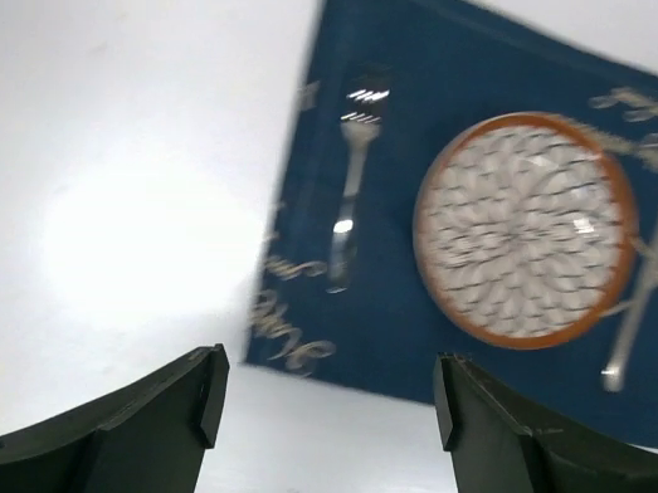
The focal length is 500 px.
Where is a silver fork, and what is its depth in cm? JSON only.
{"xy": [362, 116], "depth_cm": 43.3}
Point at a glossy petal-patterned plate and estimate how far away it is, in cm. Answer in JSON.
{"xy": [525, 216], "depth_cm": 46.1}
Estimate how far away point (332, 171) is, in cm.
43.1
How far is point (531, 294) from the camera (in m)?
0.461
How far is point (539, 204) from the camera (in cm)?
46.2
